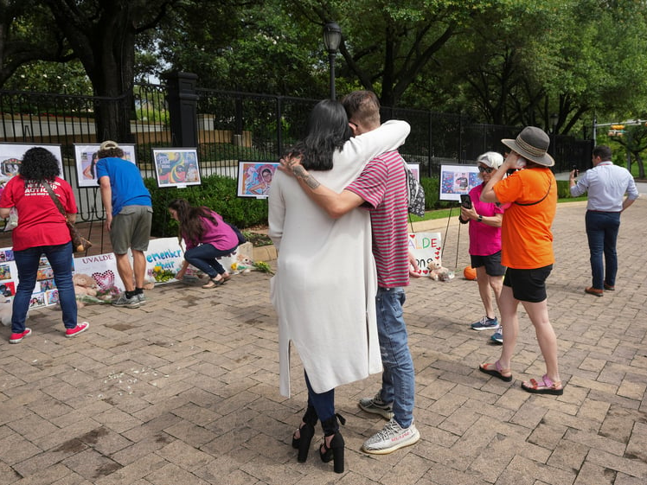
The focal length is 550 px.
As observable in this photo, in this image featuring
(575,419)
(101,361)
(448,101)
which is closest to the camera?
(575,419)

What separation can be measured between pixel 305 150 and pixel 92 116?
1336cm

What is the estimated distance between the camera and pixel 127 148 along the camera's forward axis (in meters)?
9.02

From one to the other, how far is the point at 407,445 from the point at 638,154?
69.3 metres

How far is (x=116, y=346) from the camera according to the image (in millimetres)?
4982

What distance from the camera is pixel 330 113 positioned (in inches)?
103

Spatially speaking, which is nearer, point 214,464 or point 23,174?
point 214,464

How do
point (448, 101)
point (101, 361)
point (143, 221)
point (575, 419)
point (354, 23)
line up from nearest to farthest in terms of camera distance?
point (575, 419), point (101, 361), point (143, 221), point (354, 23), point (448, 101)

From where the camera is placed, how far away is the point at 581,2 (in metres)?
24.9

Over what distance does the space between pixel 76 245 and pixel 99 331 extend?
895 mm

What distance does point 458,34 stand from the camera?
21081mm

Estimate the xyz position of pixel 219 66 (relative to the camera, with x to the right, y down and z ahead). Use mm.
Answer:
(-4489, -7599, 23567)

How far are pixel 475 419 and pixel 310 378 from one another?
1.42 m

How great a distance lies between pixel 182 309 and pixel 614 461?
4.53 metres

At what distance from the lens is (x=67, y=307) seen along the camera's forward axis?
5.21 meters

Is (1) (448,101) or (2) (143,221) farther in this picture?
(1) (448,101)

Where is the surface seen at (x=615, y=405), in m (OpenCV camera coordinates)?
(1.99, 1.11, 3.76)

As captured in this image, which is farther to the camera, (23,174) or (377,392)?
(23,174)

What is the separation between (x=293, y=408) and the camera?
372cm

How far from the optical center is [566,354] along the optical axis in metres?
4.75

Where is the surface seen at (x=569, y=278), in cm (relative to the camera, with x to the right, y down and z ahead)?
(352, 52, 789)

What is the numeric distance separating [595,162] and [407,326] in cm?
343

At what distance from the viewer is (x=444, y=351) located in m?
4.84
